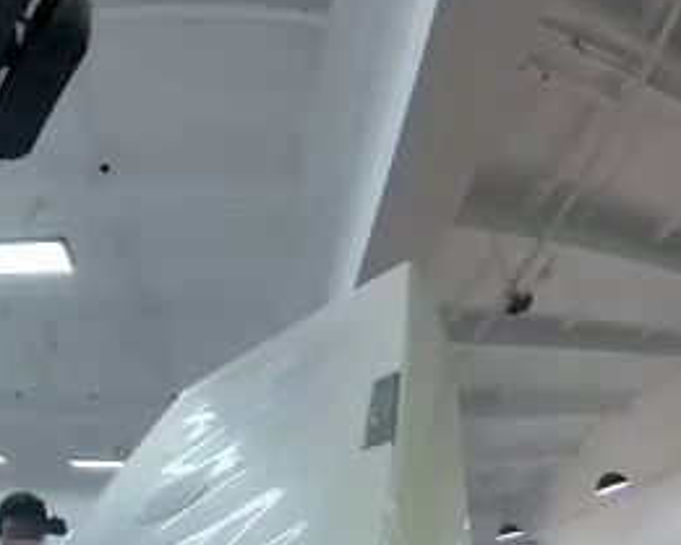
Operator: What distance separates the spot at pixel x=32, y=235 from the camera?
(1) 2.5 m
(2) 4.7 m
Robot: 1
Operator: Does the camera see the spot at pixel x=14, y=230 from a shorter distance than the spot at pixel x=476, y=155?
(1) Yes
(2) No
Robot: 2
Operator: Which is at less depth: the spot at pixel x=632, y=160 or the spot at pixel x=27, y=316?
(1) the spot at pixel x=632, y=160
(2) the spot at pixel x=27, y=316
Robot: 1
Operator: Judging by depth only, is the spot at pixel x=272, y=16 nearer to the viewer than the spot at pixel x=87, y=319?
(1) Yes
(2) No
Robot: 1
Operator: how far the spot at pixel x=272, y=16 from the spot at pixel x=476, y=155
(1) 0.9 m
(2) 1.4 m
(3) 0.5 m
(4) 0.3 m
Robot: 2
Operator: How far do you reckon the spot at pixel x=32, y=235 is from the spot at pixel x=632, y=160?
(1) 0.5 m
(2) 4.4 m
(3) 1.0 m
(4) 2.1 m
Robot: 2
Operator: Using depth, how far is the spot at pixel x=27, y=316 from the spot at pixel x=87, y=319?
(1) 0.6 m
(2) 0.3 m
Robot: 1
